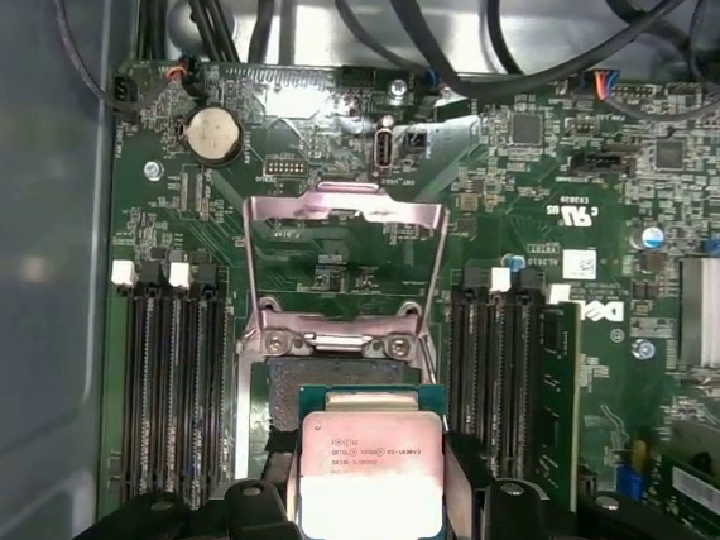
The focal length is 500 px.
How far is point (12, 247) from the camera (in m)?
0.141
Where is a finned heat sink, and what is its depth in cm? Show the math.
Pixel: (714, 310)
Endpoints: (713, 258), (713, 367)
Size in pixels = 367 − 258 = 109 px
Real size ≈ 4.1 cm
Distance = focal length × real size ÷ size in pixels = 500 × 4.1 ÷ 109 = 18.8 cm
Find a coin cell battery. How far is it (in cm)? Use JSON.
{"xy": [212, 135], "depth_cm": 19.1}
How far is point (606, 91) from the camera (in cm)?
18.1
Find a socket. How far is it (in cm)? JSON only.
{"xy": [313, 373], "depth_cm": 19.0}
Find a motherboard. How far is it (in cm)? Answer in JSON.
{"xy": [484, 202], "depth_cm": 19.8}
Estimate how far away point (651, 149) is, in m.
0.199
